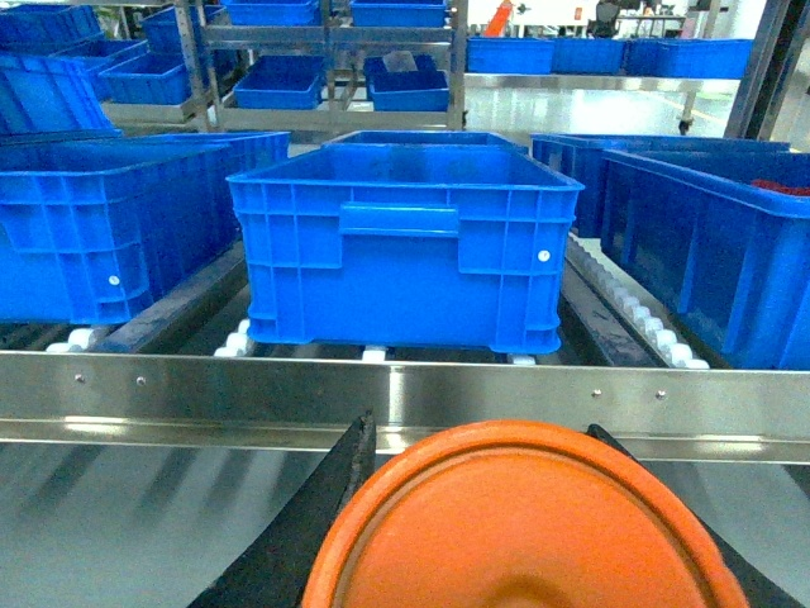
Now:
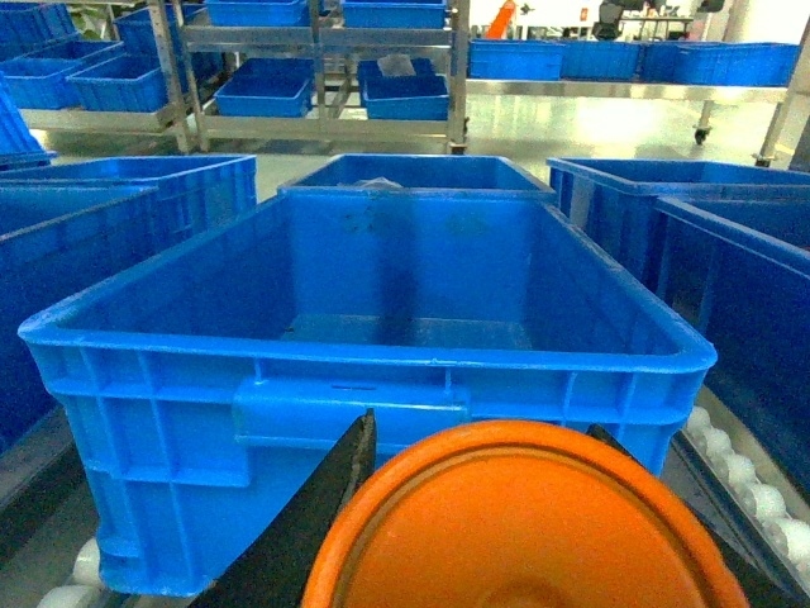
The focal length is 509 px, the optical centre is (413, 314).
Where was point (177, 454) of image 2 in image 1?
[303, 250]
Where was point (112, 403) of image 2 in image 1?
[271, 219]
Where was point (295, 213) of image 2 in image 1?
[335, 161]
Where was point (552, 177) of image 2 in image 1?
[534, 148]
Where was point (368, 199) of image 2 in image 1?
[389, 151]
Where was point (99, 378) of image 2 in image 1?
[267, 203]
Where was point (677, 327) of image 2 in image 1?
[571, 181]
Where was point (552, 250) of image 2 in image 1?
[521, 180]
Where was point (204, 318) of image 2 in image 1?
hidden
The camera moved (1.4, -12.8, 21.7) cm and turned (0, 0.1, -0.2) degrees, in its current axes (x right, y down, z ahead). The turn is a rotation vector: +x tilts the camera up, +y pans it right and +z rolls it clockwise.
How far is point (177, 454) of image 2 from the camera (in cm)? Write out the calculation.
In image 1: (303, 250)
Lens distortion: small
Corrected for the turn = (303, 250) rotated by (0, -0.1, 0.2) degrees = (302, 250)
Parallax in y = 250 − 454 = -204 px
Pixels from centre = 250 − 314 = -64 px
Depth = (focal length × move down − pixels from centre × move ahead) ÷ parallax = (509 × (-12.8) − (-64) × 21.7) ÷ (-204) = (-6515.2 − (-1388.8)) ÷ (-204) = -5126.4 ÷ (-204) = 25.1 cm
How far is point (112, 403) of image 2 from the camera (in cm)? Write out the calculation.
In image 1: (271, 219)
Lens distortion: small
Corrected for the turn = (271, 219) rotated by (0, -0.1, 0.2) degrees = (270, 218)
Parallax in y = 218 − 403 = -185 px
Pixels from centre = 218 − 314 = -96 px
Depth = (focal length × move down − pixels from centre × move ahead) ÷ parallax = (509 × (-12.8) − (-96) × 21.7) ÷ (-185) = (-6515.2 − (-2083.2)) ÷ (-185) = -4432 ÷ (-185) = 24.0 cm
